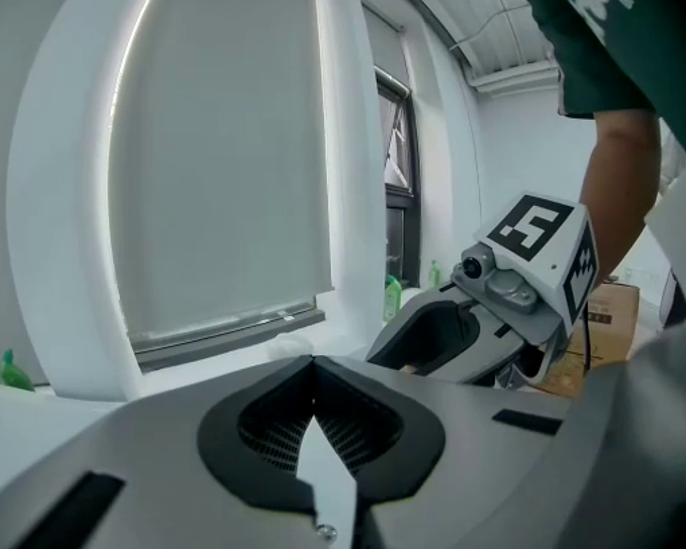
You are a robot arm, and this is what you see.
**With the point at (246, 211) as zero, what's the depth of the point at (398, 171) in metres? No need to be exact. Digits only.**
0.7

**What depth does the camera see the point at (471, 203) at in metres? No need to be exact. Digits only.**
1.5

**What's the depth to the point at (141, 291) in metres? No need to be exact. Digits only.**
0.4

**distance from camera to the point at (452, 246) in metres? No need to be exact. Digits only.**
1.2

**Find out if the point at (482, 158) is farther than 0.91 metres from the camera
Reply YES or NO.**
YES

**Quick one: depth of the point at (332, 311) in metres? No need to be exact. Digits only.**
0.9

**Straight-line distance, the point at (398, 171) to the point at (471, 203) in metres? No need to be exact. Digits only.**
0.7

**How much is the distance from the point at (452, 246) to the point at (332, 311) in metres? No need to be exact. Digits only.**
0.9

